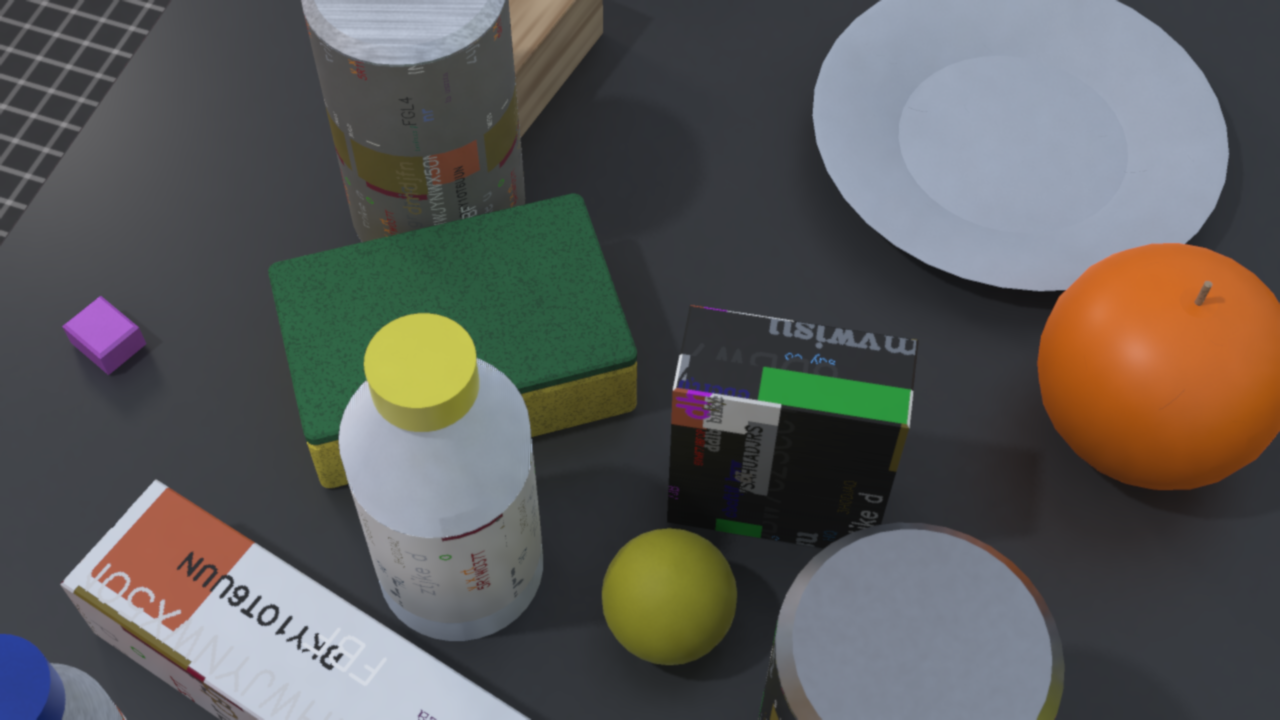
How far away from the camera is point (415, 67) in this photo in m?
0.51

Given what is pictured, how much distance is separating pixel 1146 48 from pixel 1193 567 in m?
0.22

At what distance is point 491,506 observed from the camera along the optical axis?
1.538 ft

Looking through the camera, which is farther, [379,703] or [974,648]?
[379,703]

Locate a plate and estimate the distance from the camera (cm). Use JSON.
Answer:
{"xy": [1019, 134], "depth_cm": 64.7}

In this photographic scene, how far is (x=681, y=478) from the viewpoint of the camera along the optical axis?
53.1cm

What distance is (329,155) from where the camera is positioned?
0.64m

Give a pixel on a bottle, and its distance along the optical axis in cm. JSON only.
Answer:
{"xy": [443, 481], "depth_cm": 45.6}

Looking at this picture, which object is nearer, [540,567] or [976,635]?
[976,635]

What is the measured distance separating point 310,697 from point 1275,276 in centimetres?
38.3

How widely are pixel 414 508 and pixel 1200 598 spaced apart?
266mm

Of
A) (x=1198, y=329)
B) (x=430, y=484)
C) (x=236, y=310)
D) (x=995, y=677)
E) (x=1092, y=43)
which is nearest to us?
(x=995, y=677)

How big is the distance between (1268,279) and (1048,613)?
0.810 ft

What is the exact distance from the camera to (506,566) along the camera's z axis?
0.51m

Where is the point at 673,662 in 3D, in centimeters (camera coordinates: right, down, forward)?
(1.0, 9.4, 51.3)

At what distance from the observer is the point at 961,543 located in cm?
43.5

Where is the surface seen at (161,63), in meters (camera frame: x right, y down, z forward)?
(-0.194, -0.120, 0.669)

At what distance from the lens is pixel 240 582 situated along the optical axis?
0.50m

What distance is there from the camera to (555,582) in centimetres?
54.8
